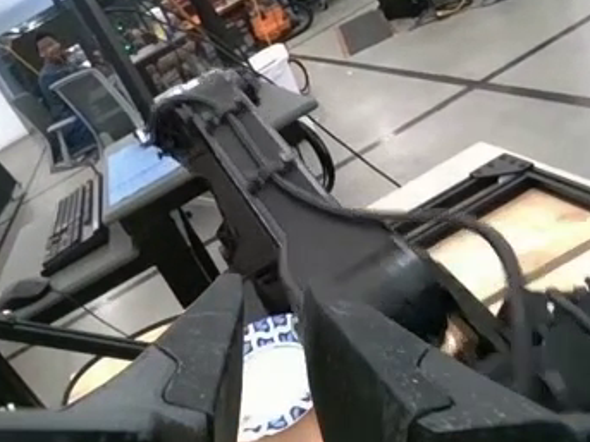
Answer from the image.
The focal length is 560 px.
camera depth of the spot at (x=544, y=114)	310.0cm
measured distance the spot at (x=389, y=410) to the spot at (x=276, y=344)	66.4cm
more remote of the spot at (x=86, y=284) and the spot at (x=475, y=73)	the spot at (x=475, y=73)
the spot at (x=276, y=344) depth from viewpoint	72.4cm
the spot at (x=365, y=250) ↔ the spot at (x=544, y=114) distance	312.2cm
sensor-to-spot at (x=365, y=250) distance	30.2cm
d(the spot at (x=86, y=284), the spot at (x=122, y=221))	14.6cm
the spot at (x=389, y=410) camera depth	7.5cm
